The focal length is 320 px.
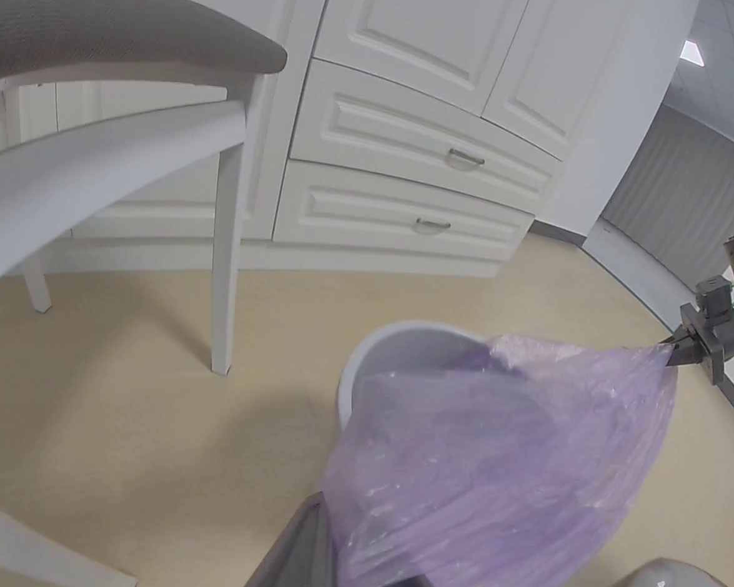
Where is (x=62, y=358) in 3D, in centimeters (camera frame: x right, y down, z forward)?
(-47.5, 9.0, 37.0)

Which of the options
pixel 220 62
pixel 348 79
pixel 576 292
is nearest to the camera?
pixel 220 62

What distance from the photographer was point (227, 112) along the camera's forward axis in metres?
0.23

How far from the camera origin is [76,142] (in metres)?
0.09

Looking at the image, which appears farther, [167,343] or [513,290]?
[513,290]

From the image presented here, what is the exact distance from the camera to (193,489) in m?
0.31

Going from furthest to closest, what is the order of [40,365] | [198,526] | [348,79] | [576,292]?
1. [576,292]
2. [348,79]
3. [40,365]
4. [198,526]

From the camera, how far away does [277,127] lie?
52.8 cm

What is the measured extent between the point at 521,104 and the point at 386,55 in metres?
0.38

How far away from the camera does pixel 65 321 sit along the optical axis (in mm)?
421

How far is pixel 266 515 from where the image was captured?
12.69 inches

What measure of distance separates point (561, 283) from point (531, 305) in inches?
18.58

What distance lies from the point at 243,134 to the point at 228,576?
0.46 m

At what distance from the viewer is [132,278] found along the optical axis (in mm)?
560

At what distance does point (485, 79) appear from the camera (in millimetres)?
620

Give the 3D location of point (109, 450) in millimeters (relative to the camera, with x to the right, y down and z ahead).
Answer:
(-328, 195, 305)

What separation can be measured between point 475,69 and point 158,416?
84.9cm

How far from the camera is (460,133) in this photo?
0.68 m

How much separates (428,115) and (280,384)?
588 millimetres

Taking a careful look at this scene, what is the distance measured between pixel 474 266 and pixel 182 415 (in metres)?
0.92

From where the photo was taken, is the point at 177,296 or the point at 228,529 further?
the point at 177,296

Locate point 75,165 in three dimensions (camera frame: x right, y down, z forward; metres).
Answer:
(-0.113, -0.055, 0.095)

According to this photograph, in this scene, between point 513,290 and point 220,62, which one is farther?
point 513,290
